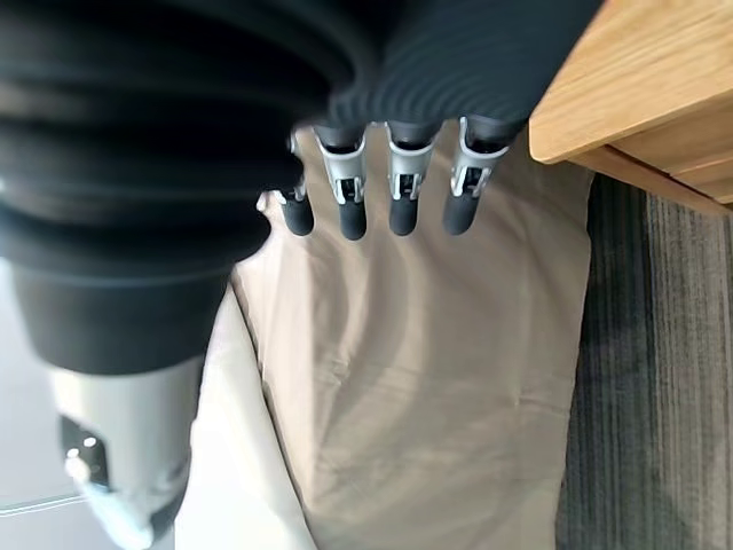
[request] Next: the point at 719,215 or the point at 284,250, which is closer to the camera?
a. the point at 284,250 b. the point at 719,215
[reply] a
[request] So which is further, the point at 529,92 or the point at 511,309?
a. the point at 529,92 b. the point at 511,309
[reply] b
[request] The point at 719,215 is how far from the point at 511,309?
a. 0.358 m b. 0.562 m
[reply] a
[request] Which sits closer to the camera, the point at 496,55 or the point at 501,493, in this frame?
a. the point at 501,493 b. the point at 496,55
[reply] b
